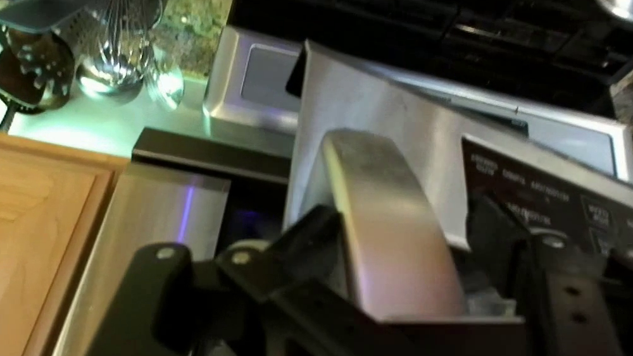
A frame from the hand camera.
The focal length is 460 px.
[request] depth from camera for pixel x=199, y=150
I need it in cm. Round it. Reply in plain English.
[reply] Pixel x=199, y=150 has a depth from the camera of 35 cm.
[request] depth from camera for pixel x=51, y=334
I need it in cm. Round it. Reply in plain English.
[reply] From the lens, pixel x=51, y=334 is about 32 cm away.
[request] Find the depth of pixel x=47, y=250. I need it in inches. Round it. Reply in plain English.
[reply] Relative to the camera, pixel x=47, y=250 sits at a depth of 14 in.
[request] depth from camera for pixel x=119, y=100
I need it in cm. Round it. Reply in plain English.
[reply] In camera coordinates, pixel x=119, y=100 has a depth of 71 cm.
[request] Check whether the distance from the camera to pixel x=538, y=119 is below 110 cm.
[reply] yes
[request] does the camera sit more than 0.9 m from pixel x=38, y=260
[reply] no
